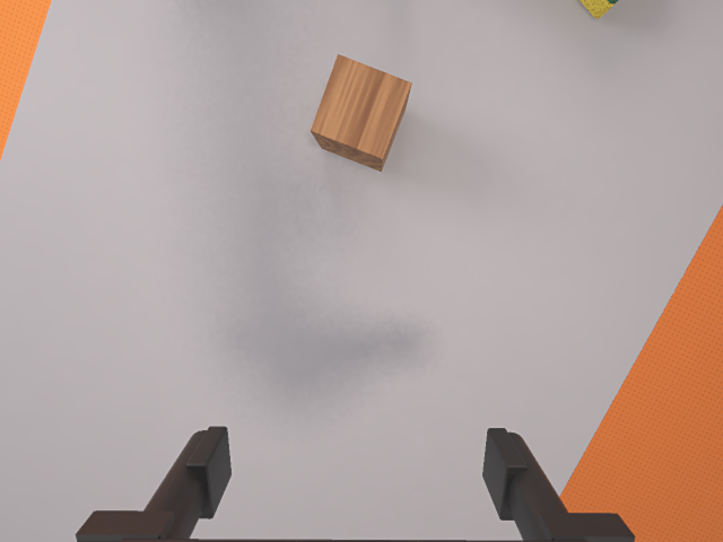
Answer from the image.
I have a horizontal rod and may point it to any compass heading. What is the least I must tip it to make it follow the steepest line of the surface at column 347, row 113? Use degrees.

Approximately 0°.

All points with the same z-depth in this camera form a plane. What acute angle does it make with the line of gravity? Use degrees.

Approximately 84°.

